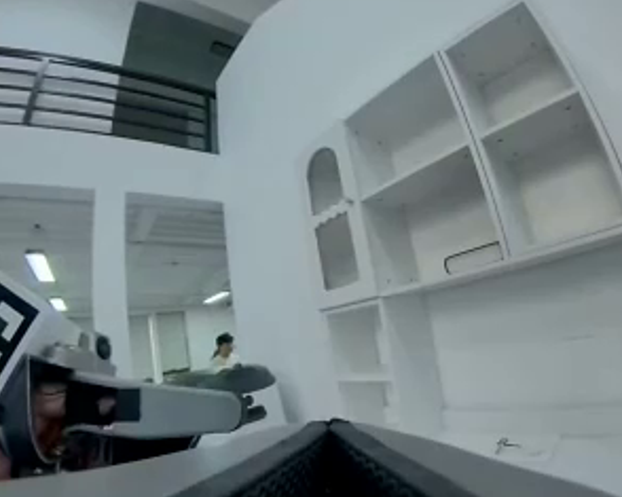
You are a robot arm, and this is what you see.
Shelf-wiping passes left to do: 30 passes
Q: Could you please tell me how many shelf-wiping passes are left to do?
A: There are 30 passes left to do.
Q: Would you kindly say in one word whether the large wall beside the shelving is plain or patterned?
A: Plain
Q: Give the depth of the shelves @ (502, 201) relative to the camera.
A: Estimated at 67.4 cm.
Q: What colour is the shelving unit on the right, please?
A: White
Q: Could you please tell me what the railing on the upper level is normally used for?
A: Preventing people from falling
